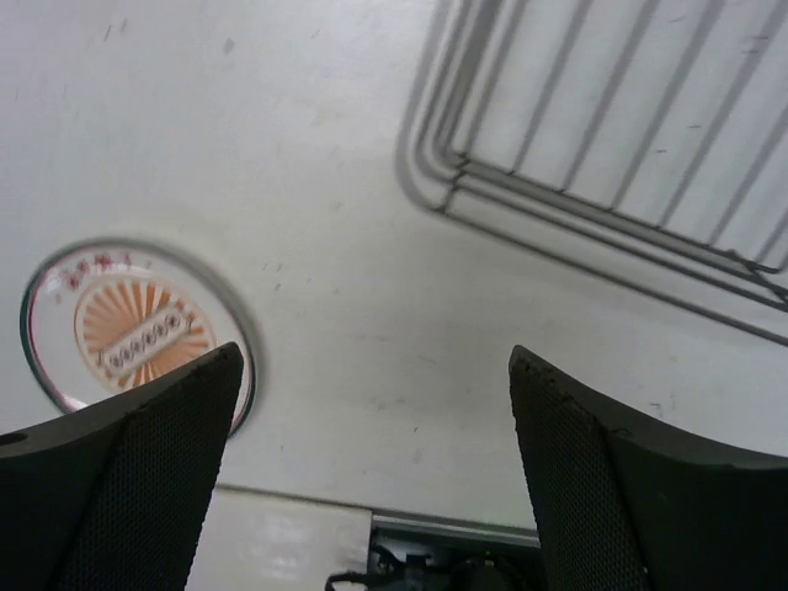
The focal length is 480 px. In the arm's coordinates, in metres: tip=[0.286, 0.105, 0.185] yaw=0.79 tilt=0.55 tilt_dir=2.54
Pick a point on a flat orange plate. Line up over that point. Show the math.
Flat orange plate: at (122, 325)
Going straight down, the gripper lands at: (415, 238)
Gap right in the image ≈ -0.217 m
Gap up in the image ≈ -0.073 m
Image right, in the arm's axes = (cos(yaw), sin(yaw)) = (cos(0.79), sin(0.79)) = (0.704, 0.710)
Image up, in the arm's axes = (-sin(yaw), cos(yaw)) = (-0.710, 0.704)
Move = gap right × image right + gap up × image up = -0.217 × (0.704, 0.710) + (-0.073) × (-0.710, 0.704) = (-0.101, -0.205) m
Goal = tip + move = (0.286, 0.105) + (-0.101, -0.205) = (0.185, -0.100) m
Length of the move = √((-0.101)² + (-0.205)²) = 0.229 m
Already lined up (within 0.02 m)? 0.229 ≥ 0.02, so no
